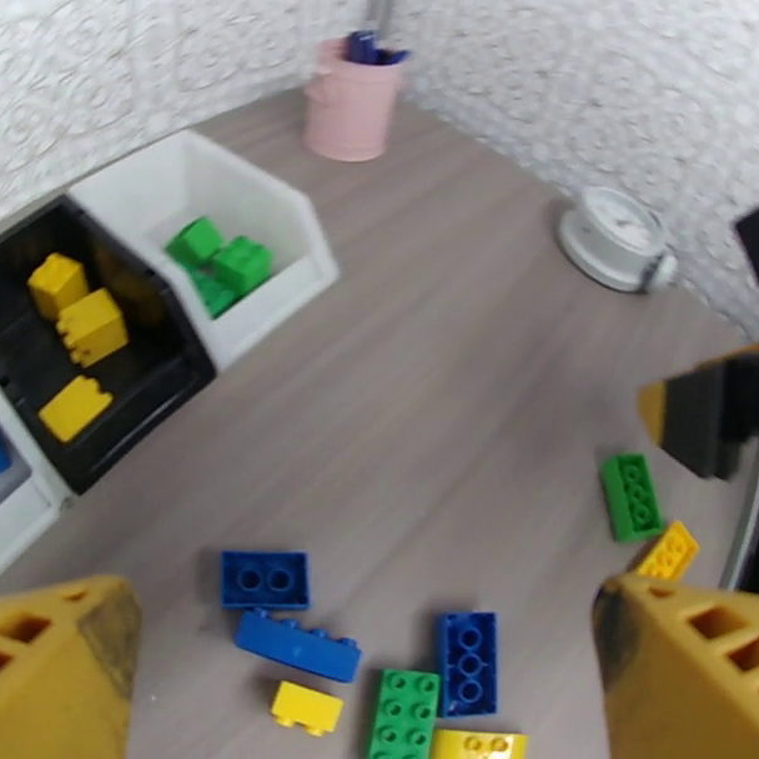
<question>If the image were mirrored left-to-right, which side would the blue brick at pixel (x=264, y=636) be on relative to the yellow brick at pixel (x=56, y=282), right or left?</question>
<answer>Left</answer>
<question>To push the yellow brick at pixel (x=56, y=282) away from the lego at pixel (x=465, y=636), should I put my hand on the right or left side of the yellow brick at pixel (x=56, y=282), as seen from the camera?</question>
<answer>Right</answer>
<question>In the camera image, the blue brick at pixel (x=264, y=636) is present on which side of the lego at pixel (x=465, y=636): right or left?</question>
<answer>Left</answer>
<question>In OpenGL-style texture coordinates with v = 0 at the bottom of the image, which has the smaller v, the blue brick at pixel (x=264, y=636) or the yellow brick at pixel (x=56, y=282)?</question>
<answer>The blue brick</answer>
